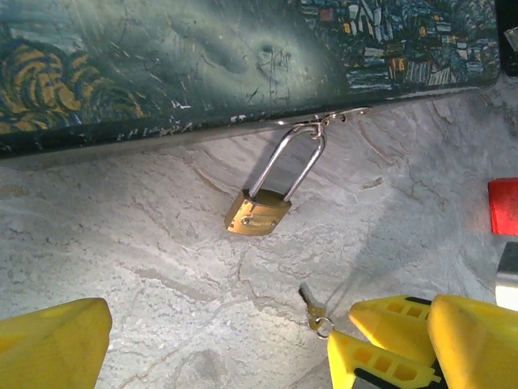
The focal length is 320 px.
**Find the displacement vector from the gripper fingertips to the padlock, in cm, with components along the camera axes, x right, y up, z backward.**
(-0.4, 2.7, -7.3)

